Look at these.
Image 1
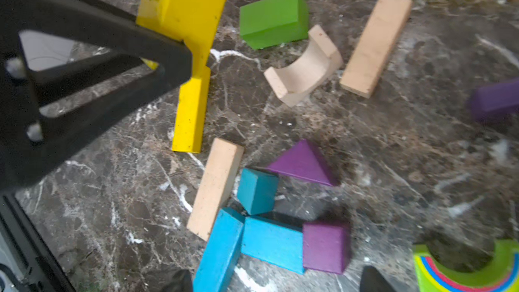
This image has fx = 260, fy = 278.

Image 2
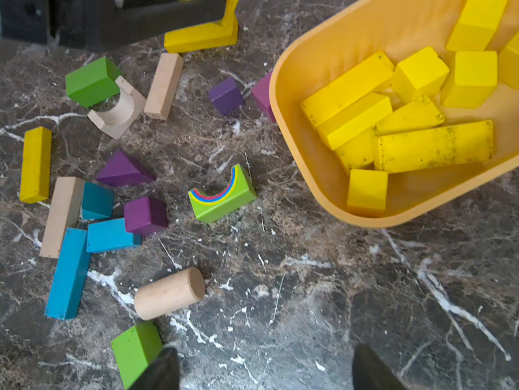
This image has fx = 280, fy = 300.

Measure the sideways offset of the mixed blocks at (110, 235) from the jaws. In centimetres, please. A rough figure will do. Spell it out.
Left by seventeen centimetres.
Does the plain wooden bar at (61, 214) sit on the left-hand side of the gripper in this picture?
Yes.
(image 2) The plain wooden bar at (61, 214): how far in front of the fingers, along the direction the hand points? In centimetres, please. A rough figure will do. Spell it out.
Twenty-one centimetres.
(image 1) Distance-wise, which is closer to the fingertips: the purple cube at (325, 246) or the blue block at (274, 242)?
The purple cube.
